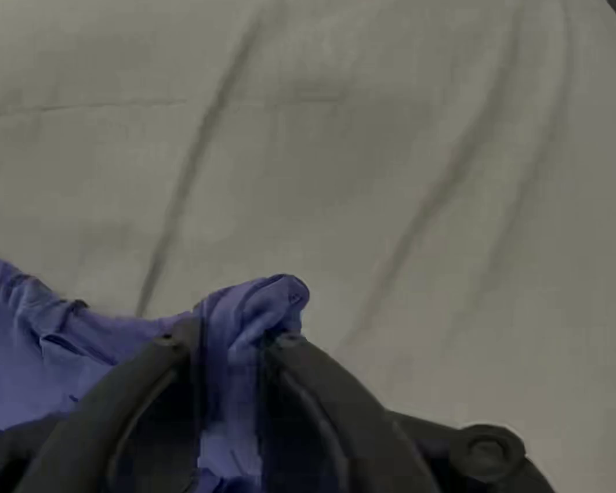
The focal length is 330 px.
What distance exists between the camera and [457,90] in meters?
0.249

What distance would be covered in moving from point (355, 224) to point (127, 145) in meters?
0.174

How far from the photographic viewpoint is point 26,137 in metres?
0.201

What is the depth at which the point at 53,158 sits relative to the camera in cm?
20.1

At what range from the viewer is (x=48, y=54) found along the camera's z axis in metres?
0.219

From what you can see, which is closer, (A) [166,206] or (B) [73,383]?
(B) [73,383]

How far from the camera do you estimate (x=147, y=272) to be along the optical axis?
0.642 ft

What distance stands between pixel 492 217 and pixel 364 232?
0.340 ft

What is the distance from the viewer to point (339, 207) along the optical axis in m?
0.218

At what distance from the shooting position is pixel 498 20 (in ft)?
0.925

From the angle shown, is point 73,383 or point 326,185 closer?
point 73,383

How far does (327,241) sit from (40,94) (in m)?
0.288

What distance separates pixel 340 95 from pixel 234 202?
0.117 meters

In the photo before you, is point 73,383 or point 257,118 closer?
point 73,383

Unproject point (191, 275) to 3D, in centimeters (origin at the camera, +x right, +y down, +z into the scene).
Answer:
(-7.2, 2.0, 19.9)

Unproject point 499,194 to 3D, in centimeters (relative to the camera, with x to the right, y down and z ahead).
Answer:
(15.1, -3.3, 23.3)

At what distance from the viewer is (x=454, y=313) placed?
21.2cm

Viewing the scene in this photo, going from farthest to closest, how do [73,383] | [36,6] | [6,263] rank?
1. [36,6]
2. [6,263]
3. [73,383]

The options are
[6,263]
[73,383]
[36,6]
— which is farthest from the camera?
[36,6]

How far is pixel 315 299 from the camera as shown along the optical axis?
205mm

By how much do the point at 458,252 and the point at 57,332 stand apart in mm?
278

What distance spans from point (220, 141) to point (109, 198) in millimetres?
91

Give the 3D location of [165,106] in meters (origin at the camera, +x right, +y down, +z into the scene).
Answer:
(-0.108, -0.107, 0.219)
